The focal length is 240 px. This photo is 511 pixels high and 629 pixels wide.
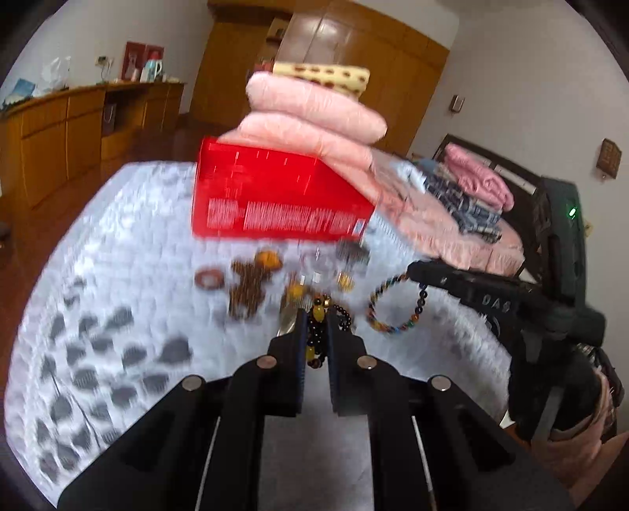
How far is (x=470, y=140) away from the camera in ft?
6.694

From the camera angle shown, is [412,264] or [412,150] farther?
[412,150]

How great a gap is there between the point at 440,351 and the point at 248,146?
46.1cm

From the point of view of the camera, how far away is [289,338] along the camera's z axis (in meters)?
0.092

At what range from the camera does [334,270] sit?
299 mm

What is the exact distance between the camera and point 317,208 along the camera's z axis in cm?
30.0

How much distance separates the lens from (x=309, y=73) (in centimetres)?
84.4

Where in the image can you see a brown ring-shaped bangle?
[210,278]

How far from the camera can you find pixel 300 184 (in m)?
0.514

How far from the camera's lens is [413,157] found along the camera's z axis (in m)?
2.490

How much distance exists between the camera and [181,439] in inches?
1.59

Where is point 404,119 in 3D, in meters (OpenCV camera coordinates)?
(1.327, -2.100, 3.055)

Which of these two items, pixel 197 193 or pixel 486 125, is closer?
pixel 197 193

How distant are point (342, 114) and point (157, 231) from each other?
3.076ft

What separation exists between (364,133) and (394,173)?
0.256 metres

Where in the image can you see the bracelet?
(393, 307)

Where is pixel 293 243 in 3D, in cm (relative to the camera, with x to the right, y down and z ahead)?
(-3.0, -2.0, 31.8)

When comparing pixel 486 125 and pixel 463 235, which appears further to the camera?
pixel 486 125

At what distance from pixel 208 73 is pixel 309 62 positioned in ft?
5.623
